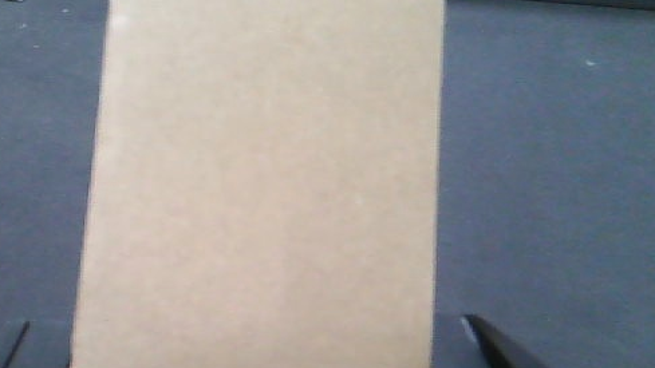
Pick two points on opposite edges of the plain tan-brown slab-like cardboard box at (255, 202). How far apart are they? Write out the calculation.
Physical size ≈ 4.7 cm
Edge pixels: (90, 197), (435, 209)
Apparent size = √((435 − 90)² + (209 − 197)²) = 345 px
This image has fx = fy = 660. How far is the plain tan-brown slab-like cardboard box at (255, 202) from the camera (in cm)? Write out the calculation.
Depth = focal length × physical size / apparent size = 660 × 4.7 / 345 = 9.0 cm
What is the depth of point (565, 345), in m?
0.47
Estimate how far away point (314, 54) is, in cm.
9.2
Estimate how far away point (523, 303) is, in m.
0.51
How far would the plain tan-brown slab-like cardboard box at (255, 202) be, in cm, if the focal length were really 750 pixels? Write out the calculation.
Depth = focal length × physical size / apparent size = 750 × 4.7 / 345 = 10.2 cm
